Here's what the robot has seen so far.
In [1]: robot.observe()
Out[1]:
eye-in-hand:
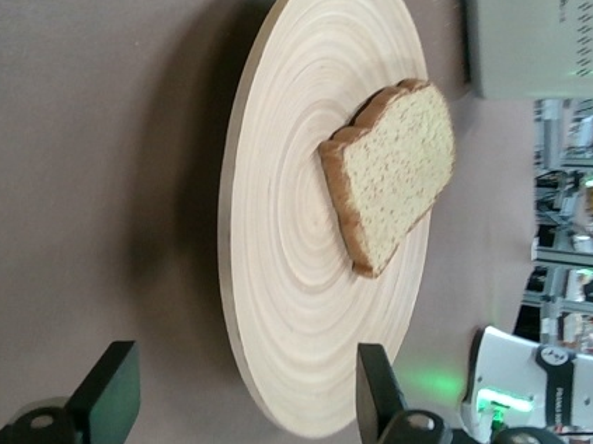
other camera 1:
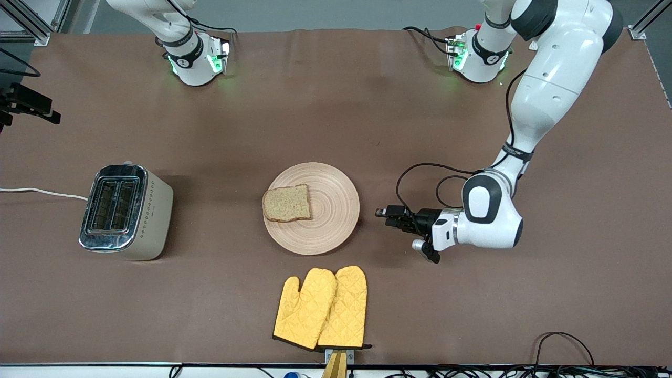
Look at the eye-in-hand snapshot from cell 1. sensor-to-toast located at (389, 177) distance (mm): 407
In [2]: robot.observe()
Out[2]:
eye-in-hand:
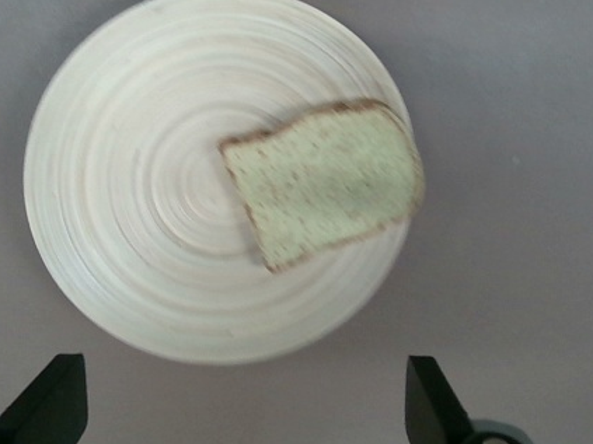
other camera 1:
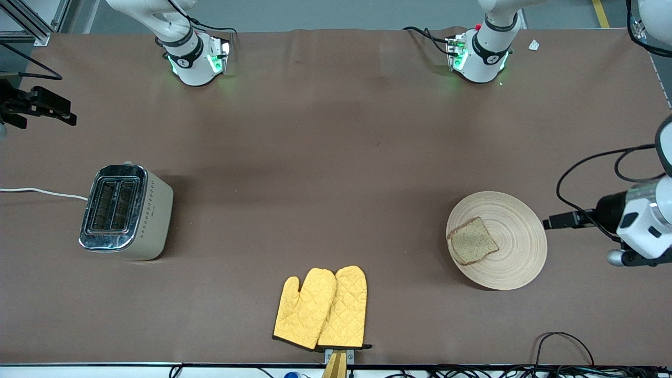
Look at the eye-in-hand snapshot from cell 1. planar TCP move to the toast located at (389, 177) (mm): right: 91, up: 45
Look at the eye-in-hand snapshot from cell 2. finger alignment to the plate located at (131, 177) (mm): left: 109, up: 43
